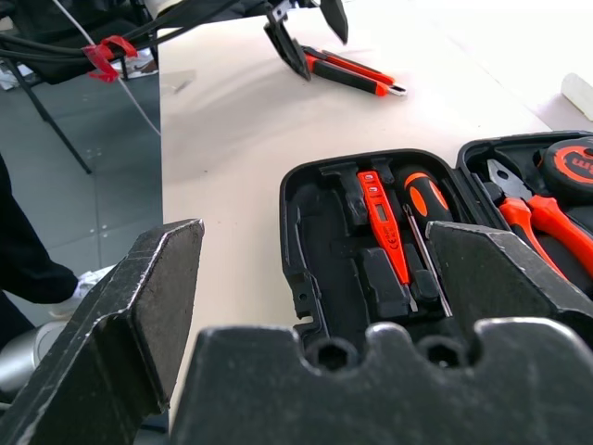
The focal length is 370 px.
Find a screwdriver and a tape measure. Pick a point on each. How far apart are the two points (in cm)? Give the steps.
Screwdriver: at (427, 203), depth ≈ 26.8 cm
Tape measure: at (565, 164), depth ≈ 27.4 cm
Difference in the image plane ≈ 11.0 cm
Depth difference = 27.4 - 26.8 = 0.6 cm
Straight-line distance = sqrt(difference in the image plane^2 + depth difference^2) = sqrt(11.0^2 + 0.6^2) = 11.0 cm
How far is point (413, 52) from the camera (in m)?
0.423
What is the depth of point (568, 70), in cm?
39.3
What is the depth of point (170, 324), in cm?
7.2
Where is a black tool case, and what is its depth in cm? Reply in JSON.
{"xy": [336, 275], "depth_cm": 25.5}
